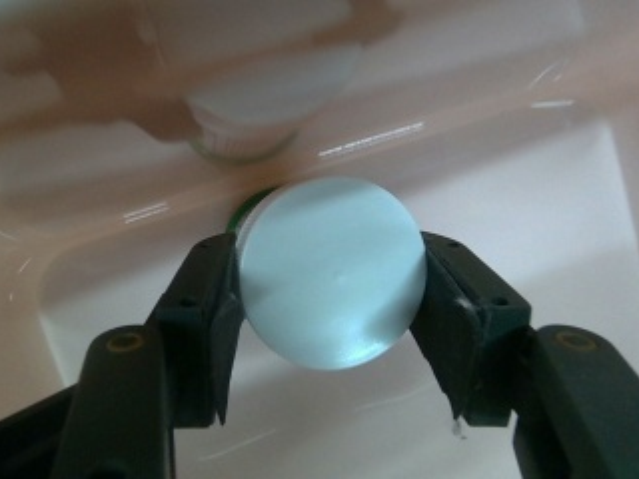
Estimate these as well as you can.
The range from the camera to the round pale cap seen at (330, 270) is 3 inches.
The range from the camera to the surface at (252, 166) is 5 inches.
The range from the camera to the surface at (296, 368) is 6 inches.
